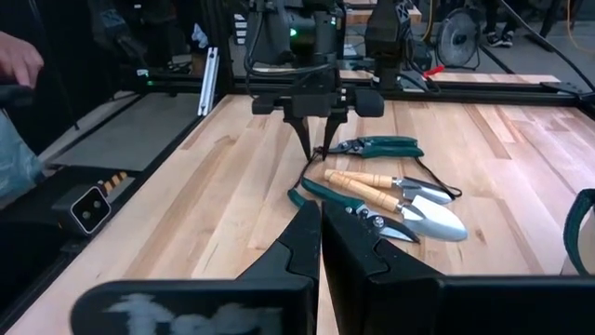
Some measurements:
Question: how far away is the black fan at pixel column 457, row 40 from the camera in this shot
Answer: 294 cm.

